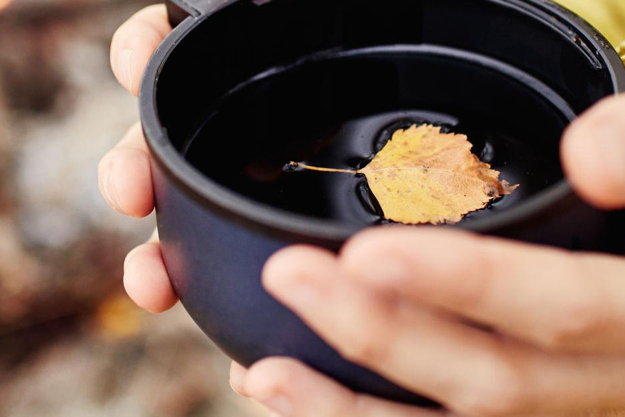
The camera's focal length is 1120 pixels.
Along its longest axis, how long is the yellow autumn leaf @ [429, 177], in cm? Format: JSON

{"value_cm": 4.6}

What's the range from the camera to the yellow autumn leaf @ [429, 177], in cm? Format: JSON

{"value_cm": 22.6}

